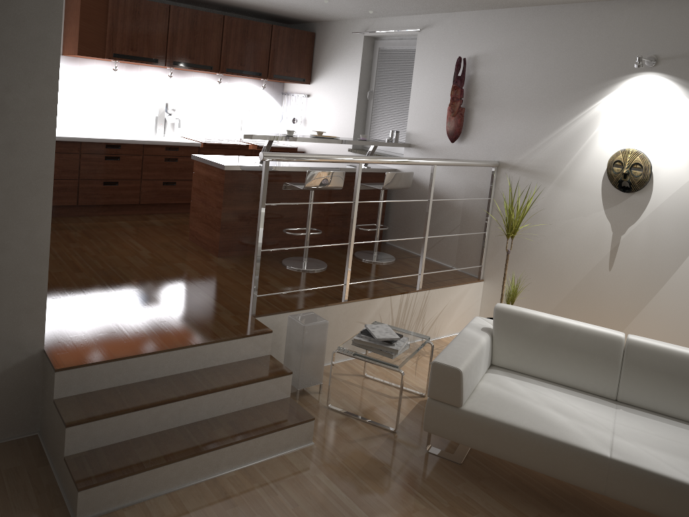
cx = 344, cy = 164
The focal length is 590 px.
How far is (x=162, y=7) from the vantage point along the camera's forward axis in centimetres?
607

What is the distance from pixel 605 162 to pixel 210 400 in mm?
3147

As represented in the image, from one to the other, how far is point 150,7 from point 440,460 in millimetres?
4924

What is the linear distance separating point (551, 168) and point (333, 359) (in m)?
2.33

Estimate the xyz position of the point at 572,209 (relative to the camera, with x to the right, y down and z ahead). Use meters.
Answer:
(1.75, 0.34, 4.51)

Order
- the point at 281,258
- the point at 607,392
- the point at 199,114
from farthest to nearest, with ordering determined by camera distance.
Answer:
the point at 199,114 → the point at 281,258 → the point at 607,392

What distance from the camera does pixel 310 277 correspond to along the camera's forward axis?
185 inches

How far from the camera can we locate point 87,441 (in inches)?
106

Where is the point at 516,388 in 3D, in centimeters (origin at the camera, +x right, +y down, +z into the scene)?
(95, 123, 324)

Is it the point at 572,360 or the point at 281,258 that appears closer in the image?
the point at 572,360

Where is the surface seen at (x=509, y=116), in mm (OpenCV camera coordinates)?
(1394, -401, 4993)

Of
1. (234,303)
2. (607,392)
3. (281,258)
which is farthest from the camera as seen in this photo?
(281,258)

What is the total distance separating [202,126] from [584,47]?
4500 mm

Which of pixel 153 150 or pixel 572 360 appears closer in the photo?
pixel 572 360

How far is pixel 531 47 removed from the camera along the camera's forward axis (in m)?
4.83

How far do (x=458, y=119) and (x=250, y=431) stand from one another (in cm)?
329

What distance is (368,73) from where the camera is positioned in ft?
21.8

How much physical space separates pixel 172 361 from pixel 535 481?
2016mm

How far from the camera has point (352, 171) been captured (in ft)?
18.8

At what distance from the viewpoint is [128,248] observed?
4.97 m

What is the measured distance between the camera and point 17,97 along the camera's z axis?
2.76m

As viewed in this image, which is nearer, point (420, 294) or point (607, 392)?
point (607, 392)

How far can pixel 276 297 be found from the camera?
4.15 metres
